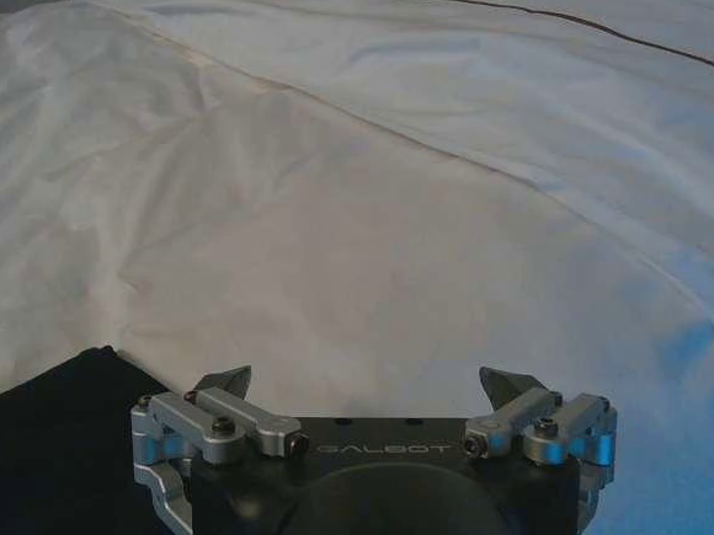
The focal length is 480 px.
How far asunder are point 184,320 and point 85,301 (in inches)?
3.25

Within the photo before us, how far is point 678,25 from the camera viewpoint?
0.390 m

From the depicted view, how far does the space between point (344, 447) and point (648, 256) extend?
26.7 cm

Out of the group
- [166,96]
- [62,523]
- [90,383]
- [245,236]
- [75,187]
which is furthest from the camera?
[166,96]

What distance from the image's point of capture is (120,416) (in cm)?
25.7

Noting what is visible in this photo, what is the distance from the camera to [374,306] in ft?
0.987

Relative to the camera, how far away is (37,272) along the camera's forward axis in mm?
360

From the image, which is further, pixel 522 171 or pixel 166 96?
pixel 166 96

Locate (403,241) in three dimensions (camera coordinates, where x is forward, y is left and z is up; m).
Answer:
(0.340, -0.032, 0.018)

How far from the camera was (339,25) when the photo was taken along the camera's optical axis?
0.516 m

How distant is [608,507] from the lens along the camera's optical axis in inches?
8.51

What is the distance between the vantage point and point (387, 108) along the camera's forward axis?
455 mm

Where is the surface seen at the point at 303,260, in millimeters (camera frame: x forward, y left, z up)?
(339, 38, 5)

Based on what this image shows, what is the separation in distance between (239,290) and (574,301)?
0.699 ft

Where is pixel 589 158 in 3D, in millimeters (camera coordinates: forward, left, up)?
(344, -165, 78)

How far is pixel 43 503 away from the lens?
223 mm

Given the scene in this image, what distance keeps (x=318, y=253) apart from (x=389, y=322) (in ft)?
0.269

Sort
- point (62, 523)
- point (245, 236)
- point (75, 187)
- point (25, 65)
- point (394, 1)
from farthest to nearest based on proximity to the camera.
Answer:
point (25, 65) > point (394, 1) > point (75, 187) > point (245, 236) > point (62, 523)

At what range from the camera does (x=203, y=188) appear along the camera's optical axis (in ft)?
1.365

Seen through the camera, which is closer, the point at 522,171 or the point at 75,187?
the point at 522,171

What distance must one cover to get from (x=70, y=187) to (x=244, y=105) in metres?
0.202

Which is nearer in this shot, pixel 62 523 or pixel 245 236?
pixel 62 523

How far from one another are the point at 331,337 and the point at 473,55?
0.289 m
